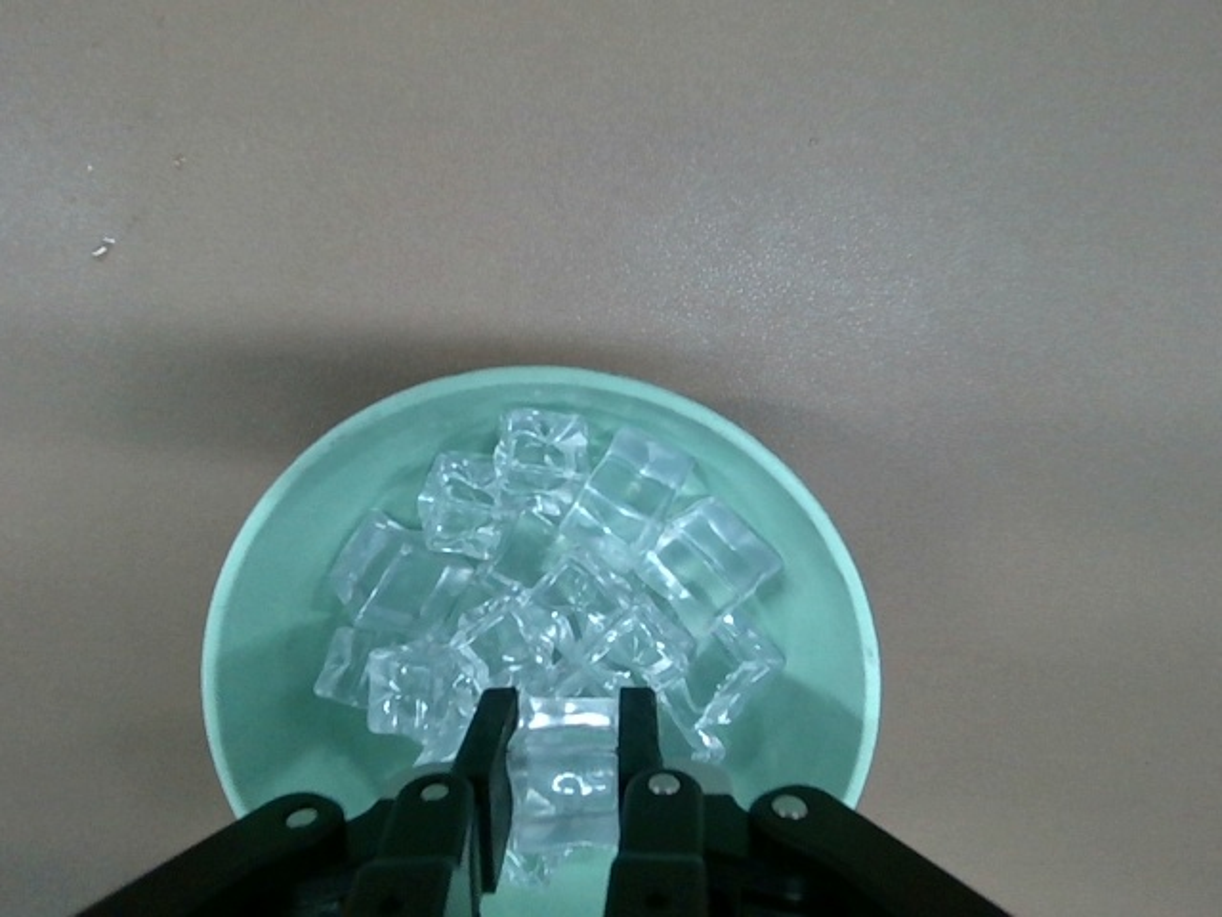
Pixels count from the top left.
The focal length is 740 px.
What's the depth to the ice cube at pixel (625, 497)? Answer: I'd say 16 centimeters.
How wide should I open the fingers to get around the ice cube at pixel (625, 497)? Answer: Just about 2 centimeters.
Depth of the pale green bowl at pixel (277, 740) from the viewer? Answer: The camera is 16 centimeters from the pale green bowl at pixel (277, 740).
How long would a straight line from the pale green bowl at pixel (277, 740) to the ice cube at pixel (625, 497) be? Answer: My estimate is 9 centimeters.
